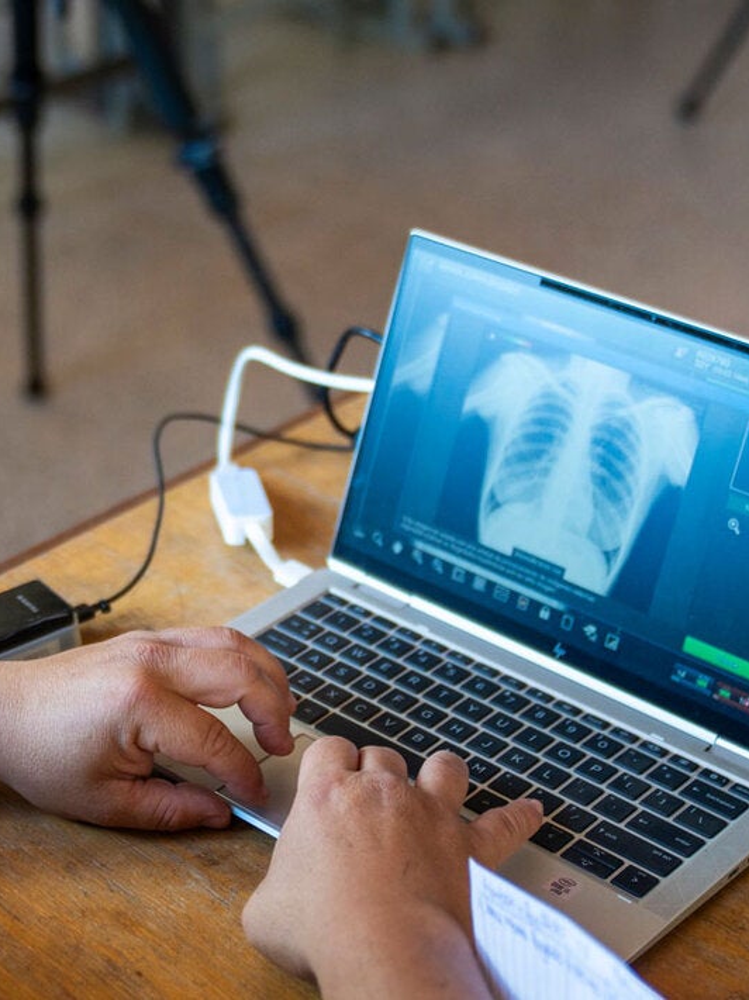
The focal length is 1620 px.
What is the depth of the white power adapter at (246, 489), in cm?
115.4
